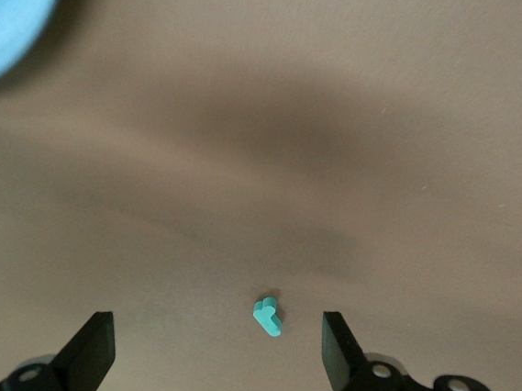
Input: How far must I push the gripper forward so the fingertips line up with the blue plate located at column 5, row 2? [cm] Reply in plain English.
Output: The forward distance from the fingertips along the gripper's axis to the blue plate located at column 5, row 2 is 1.4 centimeters.
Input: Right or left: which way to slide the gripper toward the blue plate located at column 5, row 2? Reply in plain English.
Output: Horizontally, the blue plate located at column 5, row 2 is offset from the gripper to the left.
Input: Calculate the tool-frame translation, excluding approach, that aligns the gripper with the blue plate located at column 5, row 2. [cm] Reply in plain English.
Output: To line the gripper up with the blue plate located at column 5, row 2 in its own frame, it should move 10.1 centimeters left and 14.7 centimeters up.
